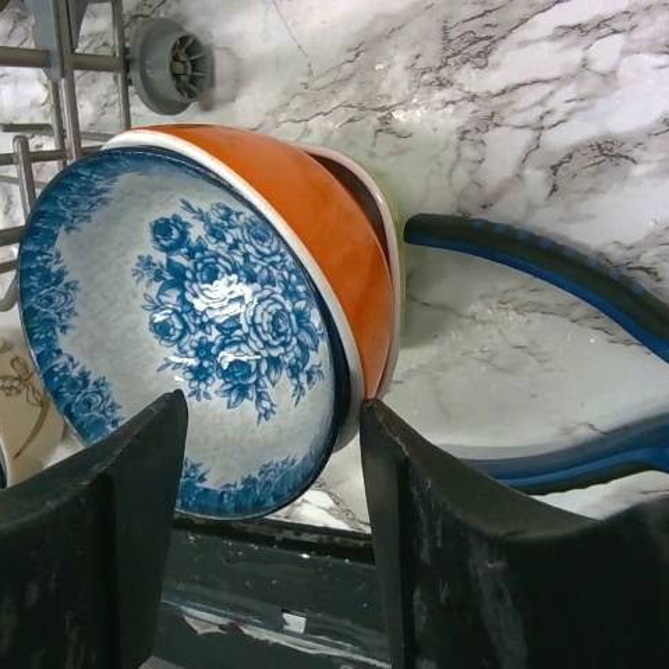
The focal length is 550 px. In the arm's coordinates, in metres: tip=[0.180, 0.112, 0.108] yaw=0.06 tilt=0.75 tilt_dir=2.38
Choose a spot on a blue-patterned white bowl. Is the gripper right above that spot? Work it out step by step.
Blue-patterned white bowl: pixel (162, 286)
Going straight down, the gripper lands at: (403, 316)
Offset right in the picture ≈ -0.072 m
Offset up in the picture ≈ 0.018 m
Picture right, in the arm's axes = (cos(yaw), sin(yaw)) = (cos(0.06), sin(0.06)) = (0.998, 0.060)
Picture up, in the arm's axes = (-sin(yaw), cos(yaw)) = (-0.060, 0.998)
Move = offset right · picture right + offset up · picture up = -0.072 · (0.998, 0.060) + 0.018 · (-0.060, 0.998) = (-0.073, 0.014) m
Target = tip + move = (0.180, 0.112) + (-0.073, 0.014) = (0.107, 0.126) m
Length of the move = √((-0.073)² + 0.014²) = 0.074 m
Lined up (within 0.02 m)? 0.074 ≥ 0.02, so no
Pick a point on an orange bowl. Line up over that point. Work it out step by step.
Orange bowl: pixel (319, 209)
Going straight down, the gripper lands at: (403, 316)
Offset right in the picture ≈ 0.007 m (measured in the arm's xy plane; from this camera angle, the point appears left of the landing spot)
Offset up in the picture ≈ 0.053 m
Picture right, in the arm's axes = (cos(yaw), sin(yaw)) = (cos(0.06), sin(0.06)) = (0.998, 0.060)
Picture up, in the arm's axes = (-sin(yaw), cos(yaw)) = (-0.060, 0.998)
Move = offset right · picture right + offset up · picture up = 0.007 · (0.998, 0.060) + 0.053 · (-0.060, 0.998) = (0.004, 0.053) m
Target = tip + move = (0.180, 0.112) + (0.004, 0.053) = (0.184, 0.165) m
Length of the move = √(0.004² + 0.053²) = 0.053 m
Lined up before moving (within 0.02 m)? 0.053 ≥ 0.02, so no
